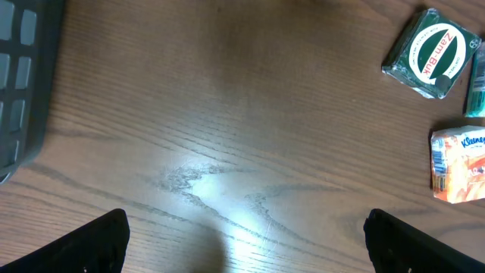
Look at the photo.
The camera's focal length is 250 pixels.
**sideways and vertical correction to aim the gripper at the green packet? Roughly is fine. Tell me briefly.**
About 7 in right and 2 in up.

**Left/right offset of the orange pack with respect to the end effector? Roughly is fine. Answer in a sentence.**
I'd say 8 in right.

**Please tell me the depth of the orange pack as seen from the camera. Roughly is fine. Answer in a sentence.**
The depth is 10 in.

